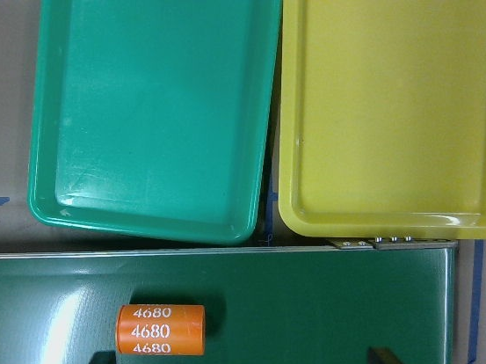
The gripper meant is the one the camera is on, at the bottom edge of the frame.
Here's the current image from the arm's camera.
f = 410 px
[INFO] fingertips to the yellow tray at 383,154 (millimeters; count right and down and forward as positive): 181, -88, 304
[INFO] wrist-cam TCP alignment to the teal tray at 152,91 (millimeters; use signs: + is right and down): -75, -157
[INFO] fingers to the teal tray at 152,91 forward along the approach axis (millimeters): 315
